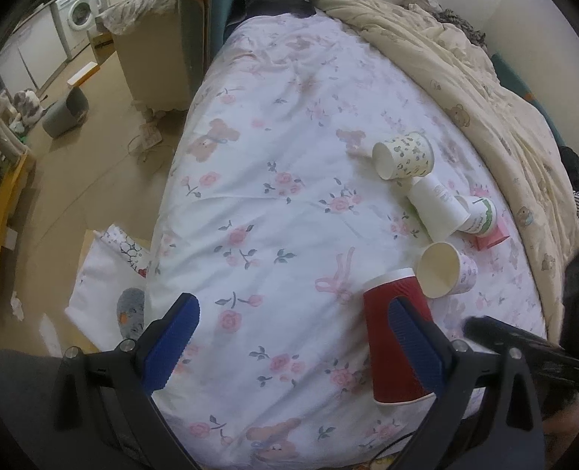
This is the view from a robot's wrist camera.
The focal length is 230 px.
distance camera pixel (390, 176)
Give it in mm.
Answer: 281 millimetres
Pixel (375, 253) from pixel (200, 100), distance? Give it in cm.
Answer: 32.7 centimetres
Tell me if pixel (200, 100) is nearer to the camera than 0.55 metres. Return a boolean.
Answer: true
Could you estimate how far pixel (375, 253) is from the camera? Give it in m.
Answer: 0.263 metres
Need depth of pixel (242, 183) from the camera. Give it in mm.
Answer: 238 millimetres
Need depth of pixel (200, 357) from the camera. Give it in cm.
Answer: 16.6 centimetres
